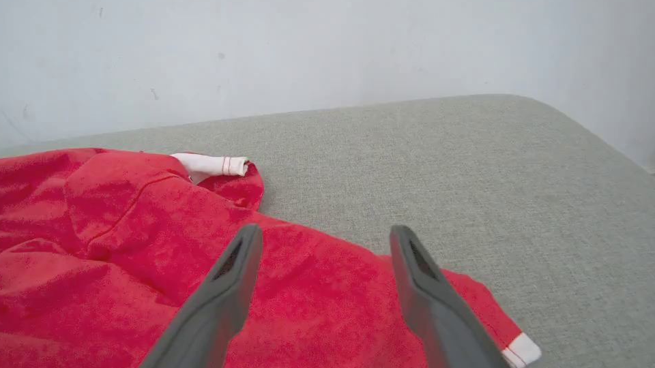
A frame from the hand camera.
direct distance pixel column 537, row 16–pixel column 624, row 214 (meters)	0.40
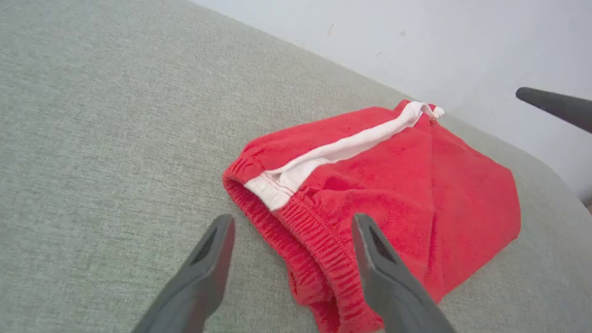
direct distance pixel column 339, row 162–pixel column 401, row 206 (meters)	0.05
